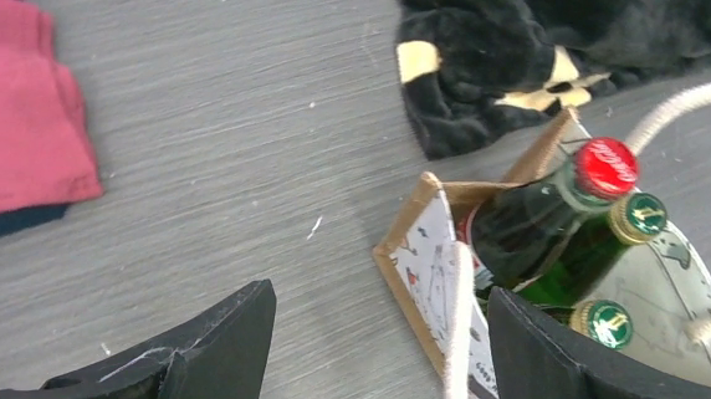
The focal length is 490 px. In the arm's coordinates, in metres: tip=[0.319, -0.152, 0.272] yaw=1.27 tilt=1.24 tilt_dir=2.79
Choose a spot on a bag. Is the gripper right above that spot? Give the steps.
Bag: pixel (661, 280)
Spot straight below the gripper: (330, 369)
Offset right in the image ≈ 0.214 m
Offset up in the image ≈ 0.053 m
Image right, in the arm's axes = (cos(yaw), sin(yaw)) = (cos(1.27), sin(1.27)) = (0.296, 0.955)
Image up, in the arm's axes = (-sin(yaw), cos(yaw)) = (-0.955, 0.296)
Move = offset right × image right + offset up × image up = 0.214 × (0.296, 0.955) + 0.053 × (-0.955, 0.296) = (0.013, 0.220) m
New position = tip + move = (0.319, -0.152) + (0.013, 0.220) = (0.332, 0.068) m
Distance to move = √(0.013² + 0.220²) = 0.220 m
Lined up (within 0.02 m)? 0.220 ≥ 0.02, so no
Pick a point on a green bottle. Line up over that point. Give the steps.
Green bottle: pixel (637, 218)
Spot straight below the gripper: (330, 369)
Offset right in the image ≈ 0.150 m
Offset up in the image ≈ 0.066 m
Image right, in the arm's axes = (cos(yaw), sin(yaw)) = (cos(1.27), sin(1.27)) = (0.296, 0.955)
Image up, in the arm's axes = (-sin(yaw), cos(yaw)) = (-0.955, 0.296)
Move = offset right × image right + offset up × image up = 0.150 × (0.296, 0.955) + 0.066 × (-0.955, 0.296) = (-0.019, 0.163) m
New position = tip + move = (0.319, -0.152) + (-0.019, 0.163) = (0.300, 0.011) m
Distance to move = √((-0.019)² + 0.163²) = 0.164 m
Already lined up (within 0.02 m)? 0.164 ≥ 0.02, so no
